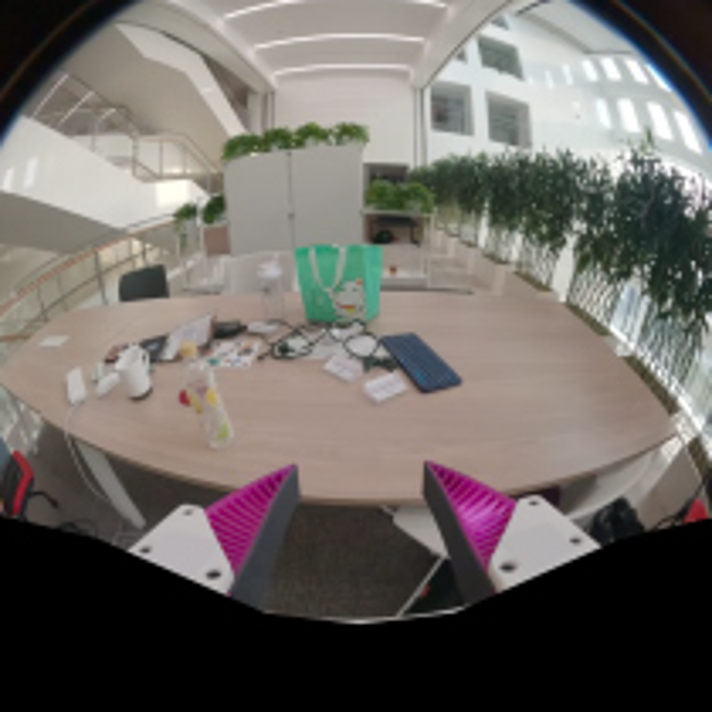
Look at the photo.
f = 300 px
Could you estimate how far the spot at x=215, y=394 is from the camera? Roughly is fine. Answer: 48 cm
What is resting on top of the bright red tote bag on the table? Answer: The tote bag on the table is green, not red, and nothing is resting on top of it.
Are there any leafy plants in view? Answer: Yes, there are.
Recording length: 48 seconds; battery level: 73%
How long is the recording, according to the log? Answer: 48 seconds
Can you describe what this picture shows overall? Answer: A gripper with two magenta-lined fingers faces a wooden table holding a bag, a keyboard, cables and other clutter, in a bright indoor space with plants and white walls.
